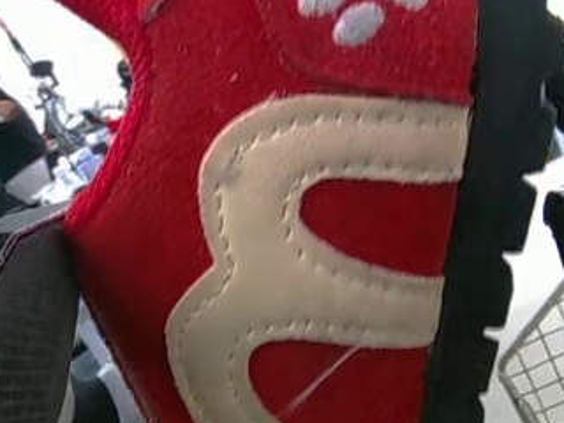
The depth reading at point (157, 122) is 9cm.
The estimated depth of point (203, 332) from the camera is 9cm.
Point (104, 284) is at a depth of 10cm.
